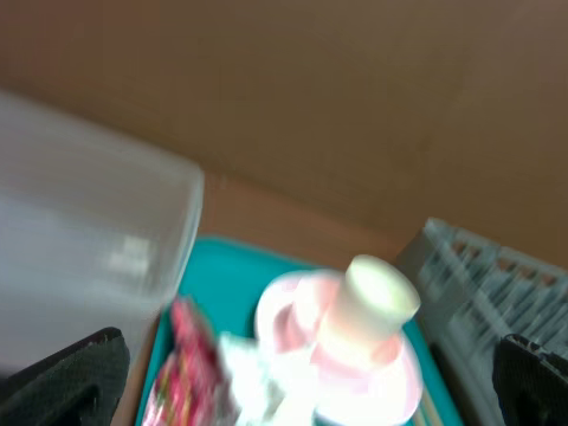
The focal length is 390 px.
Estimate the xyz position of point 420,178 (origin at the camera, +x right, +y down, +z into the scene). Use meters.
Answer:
(0.241, -0.061, 0.660)

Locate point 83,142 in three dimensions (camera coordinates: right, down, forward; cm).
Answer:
(-18.4, -6.5, 36.7)

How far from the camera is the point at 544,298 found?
638 mm

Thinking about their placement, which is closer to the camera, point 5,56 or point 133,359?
point 133,359

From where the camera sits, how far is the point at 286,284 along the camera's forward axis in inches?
16.73

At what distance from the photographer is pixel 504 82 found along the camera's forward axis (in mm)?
578

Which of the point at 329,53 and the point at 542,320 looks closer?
the point at 329,53

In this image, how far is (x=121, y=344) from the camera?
96mm

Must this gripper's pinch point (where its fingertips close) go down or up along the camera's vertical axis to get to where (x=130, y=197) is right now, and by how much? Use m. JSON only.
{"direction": "up", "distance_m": 0.050}

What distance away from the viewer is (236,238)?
1.647 feet

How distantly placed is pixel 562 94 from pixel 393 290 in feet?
1.62

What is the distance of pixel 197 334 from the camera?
0.976 feet

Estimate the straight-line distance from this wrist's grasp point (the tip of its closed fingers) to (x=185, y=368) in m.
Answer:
0.21

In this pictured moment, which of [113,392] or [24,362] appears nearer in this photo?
[113,392]

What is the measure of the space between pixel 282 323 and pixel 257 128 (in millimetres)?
329

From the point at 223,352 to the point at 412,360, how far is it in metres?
0.22

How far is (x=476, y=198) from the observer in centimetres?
68.7

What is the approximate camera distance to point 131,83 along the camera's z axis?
0.56 metres

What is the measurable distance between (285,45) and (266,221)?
252mm

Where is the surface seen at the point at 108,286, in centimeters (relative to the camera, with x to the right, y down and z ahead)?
(-15.3, 6.5, 34.6)

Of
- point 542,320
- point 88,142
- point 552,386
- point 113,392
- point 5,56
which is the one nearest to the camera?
point 552,386

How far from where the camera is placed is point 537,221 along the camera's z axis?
2.363 ft

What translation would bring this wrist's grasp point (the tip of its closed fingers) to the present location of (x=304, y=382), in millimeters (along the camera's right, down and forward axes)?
(9, 91, 187)

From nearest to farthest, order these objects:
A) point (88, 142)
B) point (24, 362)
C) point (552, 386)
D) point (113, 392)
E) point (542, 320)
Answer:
1. point (552, 386)
2. point (113, 392)
3. point (24, 362)
4. point (88, 142)
5. point (542, 320)

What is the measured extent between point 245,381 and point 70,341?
122mm

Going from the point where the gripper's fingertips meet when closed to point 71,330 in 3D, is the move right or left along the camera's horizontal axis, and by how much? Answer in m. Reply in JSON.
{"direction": "left", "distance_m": 0.144}

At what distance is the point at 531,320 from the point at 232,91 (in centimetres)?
60.4
